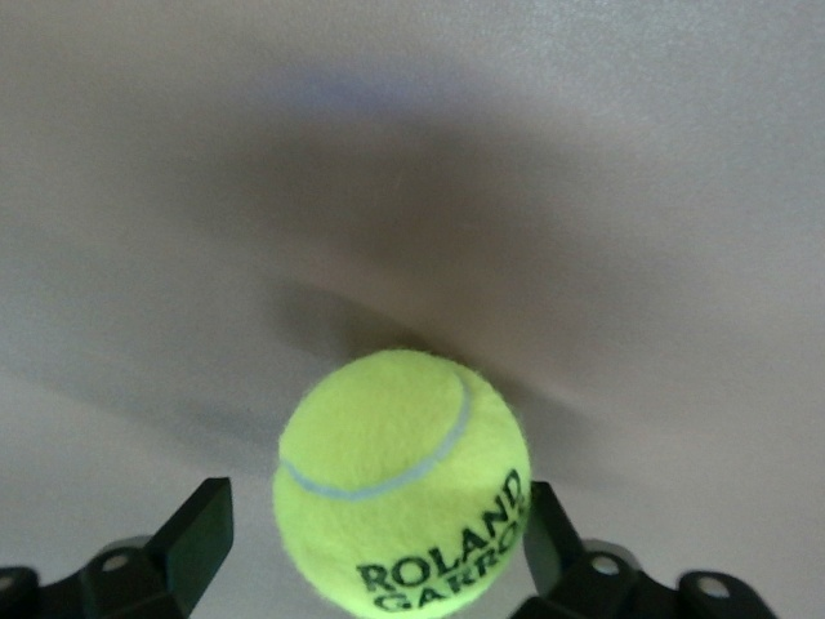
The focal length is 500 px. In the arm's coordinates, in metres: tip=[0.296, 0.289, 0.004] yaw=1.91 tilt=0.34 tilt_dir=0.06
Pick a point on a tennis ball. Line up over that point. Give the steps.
Tennis ball: pixel (402, 480)
Going straight down, the gripper lands at: (388, 462)
Offset right in the image ≈ 0.011 m
Offset up in the image ≈ 0.042 m, after correcting for the viewing angle (in raw pixels, the point is below the landing spot)
Image right, in the arm's axes = (cos(yaw), sin(yaw)) = (cos(1.91), sin(1.91)) = (-0.333, 0.943)
Image up, in the arm's axes = (-sin(yaw), cos(yaw)) = (-0.943, -0.333)
Move = offset right · image right + offset up · image up = 0.011 · (-0.333, 0.943) + 0.042 · (-0.943, -0.333) = (-0.043, -0.004) m
Target = tip + move = (0.296, 0.289) + (-0.043, -0.004) = (0.253, 0.285) m
Distance to move = √((-0.043)² + (-0.004)²) = 0.043 m
Already lined up (within 0.02 m)? 0.043 ≥ 0.02, so no
